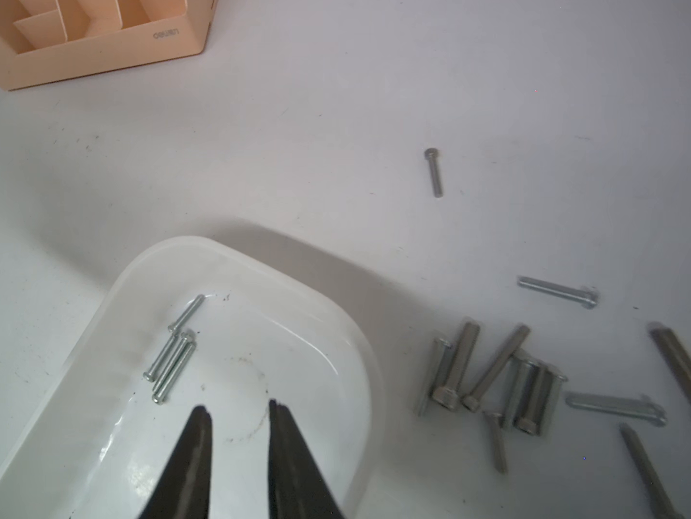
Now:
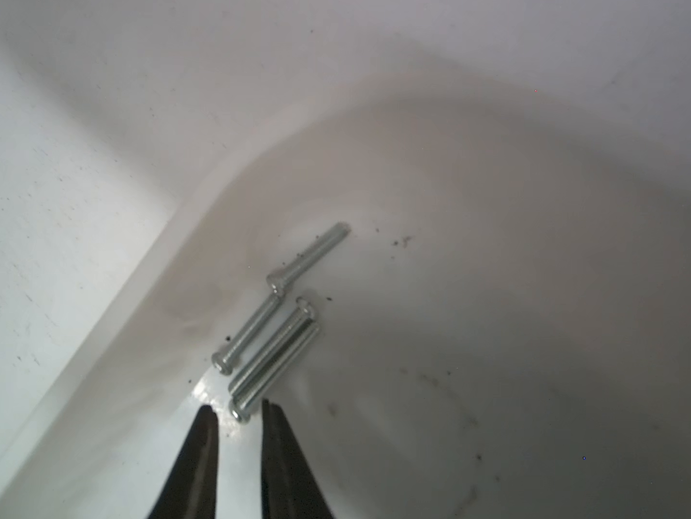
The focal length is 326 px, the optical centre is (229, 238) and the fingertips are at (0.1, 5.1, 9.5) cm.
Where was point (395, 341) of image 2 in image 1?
[227, 345]
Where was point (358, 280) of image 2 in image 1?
[209, 320]
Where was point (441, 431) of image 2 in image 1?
[250, 383]
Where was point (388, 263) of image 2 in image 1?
[222, 309]
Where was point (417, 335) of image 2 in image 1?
[236, 340]
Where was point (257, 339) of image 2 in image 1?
[166, 359]
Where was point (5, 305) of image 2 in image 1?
[32, 381]
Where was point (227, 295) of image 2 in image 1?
[147, 337]
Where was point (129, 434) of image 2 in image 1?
[100, 430]
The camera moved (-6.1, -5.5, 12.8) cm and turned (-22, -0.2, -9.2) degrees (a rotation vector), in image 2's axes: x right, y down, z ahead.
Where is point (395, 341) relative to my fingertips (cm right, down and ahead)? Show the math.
In image 1: (227, 345)
Lens distortion: small
Corrected for the turn = (227, 345) rotated by (22, 0.2, 9.2) degrees = (222, 215)
Parallax in x = 222 - 395 = -173 px
Pixels from centre = 222 - 229 = -7 px
Depth = (focal length * move right - pixels from centre * move ahead) / parallax = (326 * (-6.1) - (-7) * 12.8) / (-173) = (-1988.6 - (-89.6)) / (-173) = -1899 / (-173) = 11.0 cm
Right of the camera ≈ 5.6 cm
Down from the camera ≈ 3.2 cm
From the fingertips = (right, down, depth) - fingertips = (5.6, 3.2, 11.0) - (0.1, 5.1, 9.5) = (5.5, -1.9, 1.5) cm
Between the fingers? no
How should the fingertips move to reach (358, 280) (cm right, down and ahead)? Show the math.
In image 1: (209, 320)
Lens distortion: small
Corrected for the turn = (209, 320) rotated by (22, 0.2, 9.2) degrees = (208, 189)
Parallax in x = 208 - 358 = -150 px
Pixels from centre = 208 - 229 = -21 px
Depth = (focal length * move right - pixels from centre * move ahead) / parallax = (326 * (-6.1) - (-21) * 12.8) / (-150) = (-1988.6 - (-268.8)) / (-150) = -1719.8 / (-150) = 11.5 cm
Right of the camera = (x - centre x) * depth / focal length = (358 - 229) * 11.5 / 326 = 4.6 cm
Down from the camera = (y - centre y) * depth / focal length = (280 - 238) * 11.5 / 326 = 1.5 cm
From the fingertips = (right, down, depth) - fingertips = (4.6, 1.5, 11.5) - (0.1, 5.1, 9.5) = (4.5, -3.6, 2.0) cm
Between the fingers? no
